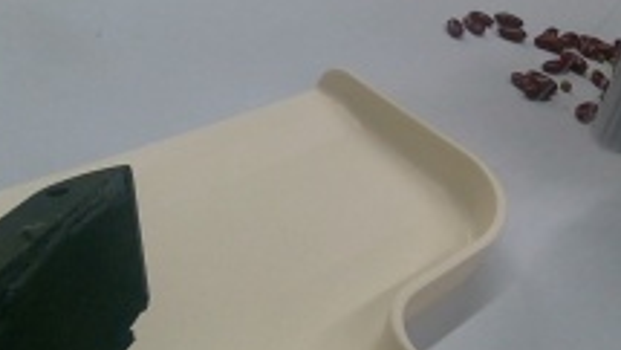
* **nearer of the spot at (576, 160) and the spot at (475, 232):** spot at (475, 232)
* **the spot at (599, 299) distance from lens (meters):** 0.184
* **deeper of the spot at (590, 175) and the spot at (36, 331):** spot at (590, 175)
